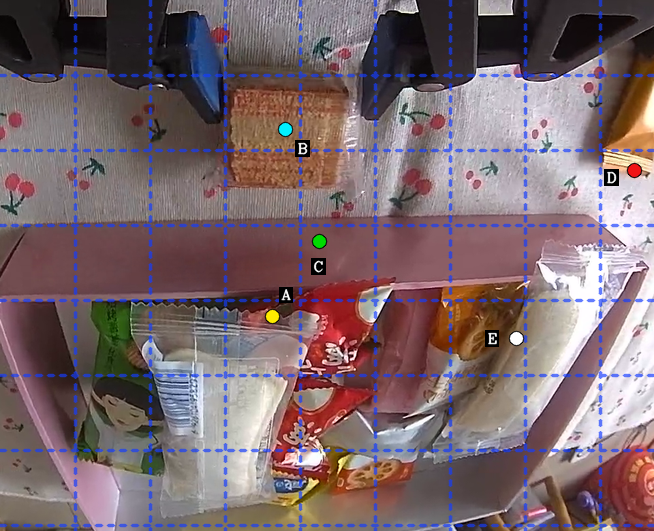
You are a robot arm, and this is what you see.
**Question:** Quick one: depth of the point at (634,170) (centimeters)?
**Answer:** By my estimate, the point at (634,170) is 19.8 centimetres from the camera.

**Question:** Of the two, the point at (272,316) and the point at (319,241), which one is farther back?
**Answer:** Measured from the camera, the farther of the point at (272,316) and the point at (319,241) is the point at (319,241).

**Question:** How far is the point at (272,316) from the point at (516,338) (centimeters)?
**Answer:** The vector from the point at (272,316) to the point at (516,338) has a length of 9.2 centimetres.

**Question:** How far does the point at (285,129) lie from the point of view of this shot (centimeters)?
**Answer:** Looking through the camera, the point at (285,129) is about 13.0 centimetres away.

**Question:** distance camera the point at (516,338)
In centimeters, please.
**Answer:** The point at (516,338) appears at a camera distance of 17.8 centimetres.

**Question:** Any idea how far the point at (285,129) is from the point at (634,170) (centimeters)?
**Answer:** The point at (285,129) and the point at (634,170) sit about 16.6 centimetres from each other.

